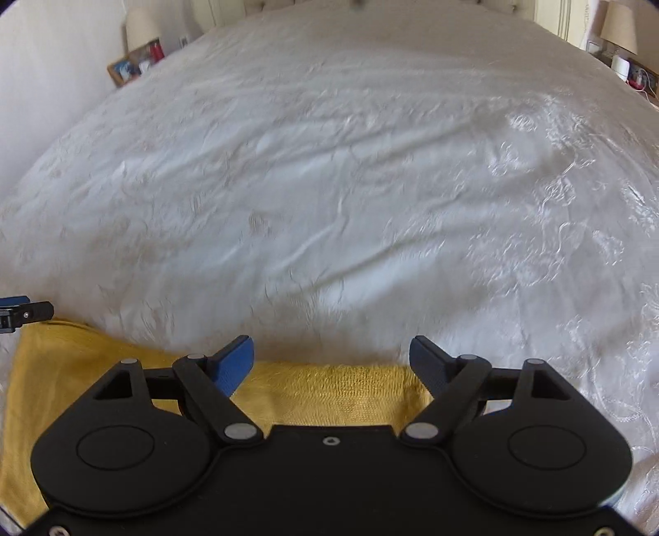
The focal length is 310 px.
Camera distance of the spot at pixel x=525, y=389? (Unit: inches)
2.6 inches
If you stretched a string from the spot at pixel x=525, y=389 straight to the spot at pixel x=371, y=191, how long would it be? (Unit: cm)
21.6 centimetres
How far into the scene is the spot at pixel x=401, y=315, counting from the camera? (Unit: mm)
188 millimetres
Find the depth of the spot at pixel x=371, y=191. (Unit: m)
0.257 metres
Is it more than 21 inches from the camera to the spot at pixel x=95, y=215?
no
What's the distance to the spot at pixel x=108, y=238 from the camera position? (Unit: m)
0.271 metres
